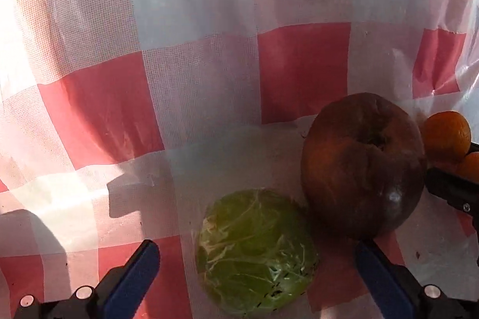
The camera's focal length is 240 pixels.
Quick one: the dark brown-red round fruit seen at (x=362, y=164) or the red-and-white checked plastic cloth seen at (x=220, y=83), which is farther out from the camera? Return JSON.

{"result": "red-and-white checked plastic cloth"}

